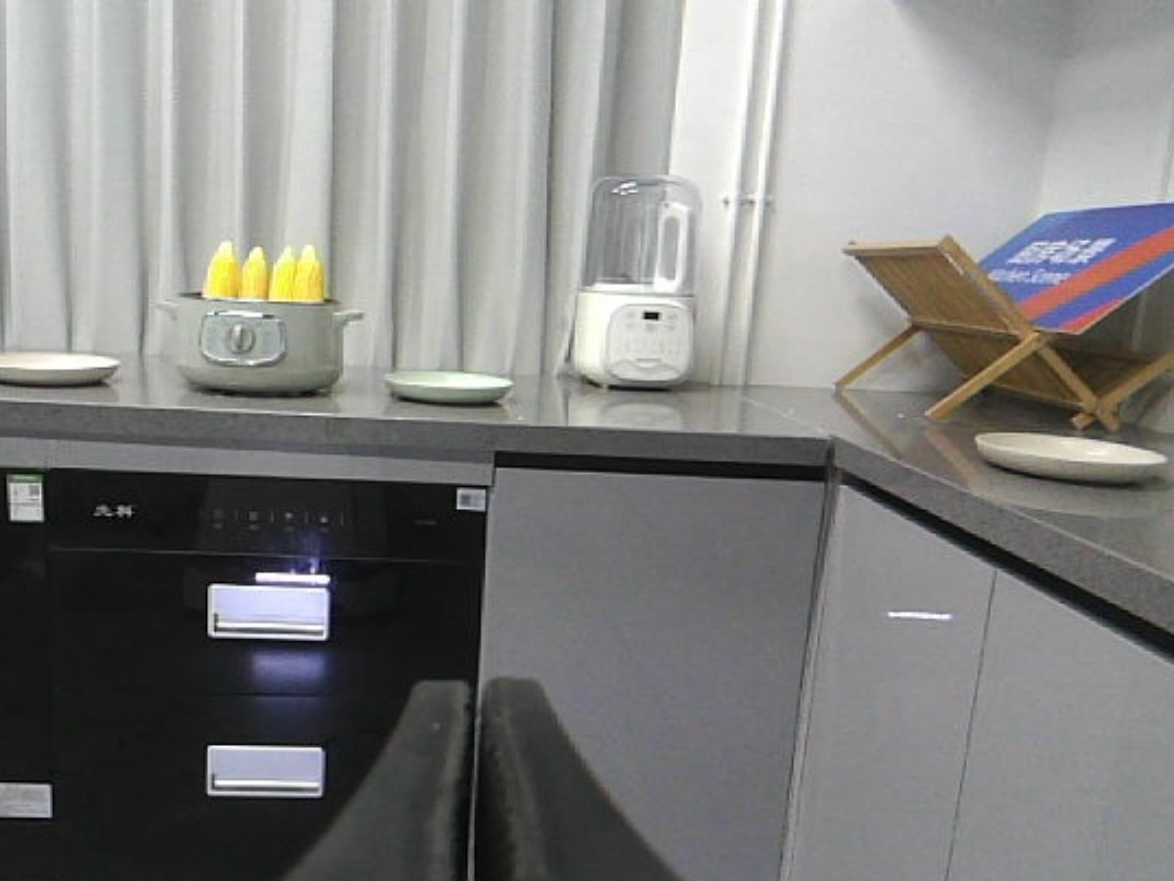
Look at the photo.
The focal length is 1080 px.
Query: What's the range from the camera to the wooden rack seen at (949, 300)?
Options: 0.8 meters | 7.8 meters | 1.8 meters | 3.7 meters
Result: 1.8 meters
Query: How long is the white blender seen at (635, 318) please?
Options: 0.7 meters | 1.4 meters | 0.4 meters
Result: 0.4 meters
